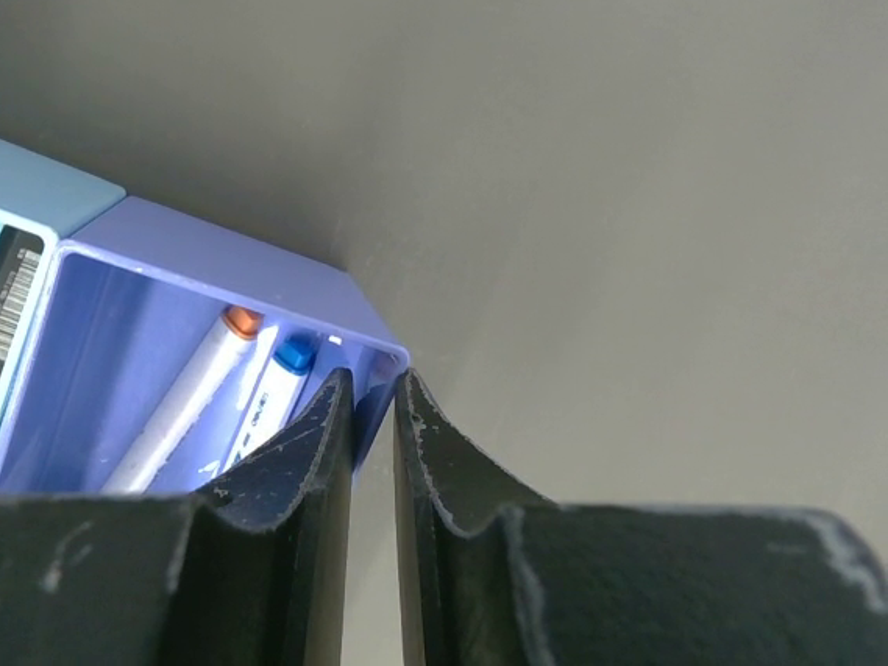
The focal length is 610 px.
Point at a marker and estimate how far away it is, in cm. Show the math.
Location: (230, 337)
Edge pixels: (168, 393), (199, 414)
Span in pixels = √((199 - 168)² + (414 - 393)²) = 37 px
True span ≈ 1.1 cm
Depth = focal length · true span / span in pixels = 610 · 1.1 / 37 = 18.1 cm
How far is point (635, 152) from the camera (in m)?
0.206
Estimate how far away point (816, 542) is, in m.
0.033
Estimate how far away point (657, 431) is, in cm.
24.0
